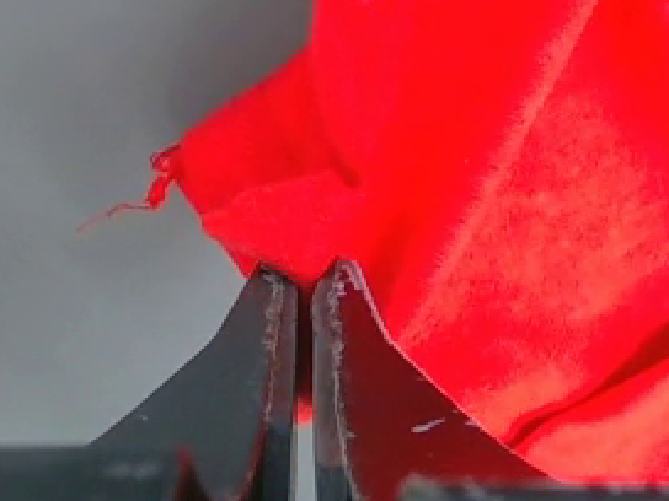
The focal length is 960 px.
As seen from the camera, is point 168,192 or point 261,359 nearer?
point 261,359

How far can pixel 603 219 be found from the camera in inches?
8.21

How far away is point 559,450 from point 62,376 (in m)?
0.113

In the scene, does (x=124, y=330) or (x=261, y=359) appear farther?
(x=124, y=330)

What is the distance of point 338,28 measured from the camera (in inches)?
7.21

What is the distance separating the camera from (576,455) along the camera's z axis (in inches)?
8.75

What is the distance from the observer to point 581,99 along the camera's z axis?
0.201m

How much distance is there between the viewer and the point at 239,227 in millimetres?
180

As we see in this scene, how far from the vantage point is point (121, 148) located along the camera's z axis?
20.1 centimetres

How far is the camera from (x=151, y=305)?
0.214 m

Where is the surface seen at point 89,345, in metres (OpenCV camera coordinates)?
(-0.055, 0.021, 0.215)

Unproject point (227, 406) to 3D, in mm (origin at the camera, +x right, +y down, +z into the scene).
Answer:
(-10, 14, 90)

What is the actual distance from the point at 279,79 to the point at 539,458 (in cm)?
10.3

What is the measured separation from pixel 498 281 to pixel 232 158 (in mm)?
63

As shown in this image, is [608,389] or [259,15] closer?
[259,15]

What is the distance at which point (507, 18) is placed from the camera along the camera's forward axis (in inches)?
6.84

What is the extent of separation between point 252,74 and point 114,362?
0.072m

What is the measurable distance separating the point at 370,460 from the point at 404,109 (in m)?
0.111

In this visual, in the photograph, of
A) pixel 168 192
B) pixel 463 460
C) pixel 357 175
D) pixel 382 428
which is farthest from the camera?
pixel 168 192

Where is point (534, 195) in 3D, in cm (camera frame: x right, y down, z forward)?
(4.2, -1.2, 20.5)

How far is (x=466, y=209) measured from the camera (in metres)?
0.173

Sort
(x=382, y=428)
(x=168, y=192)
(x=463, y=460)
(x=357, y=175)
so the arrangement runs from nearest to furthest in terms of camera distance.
(x=463, y=460) → (x=382, y=428) → (x=357, y=175) → (x=168, y=192)

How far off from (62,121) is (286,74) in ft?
0.158
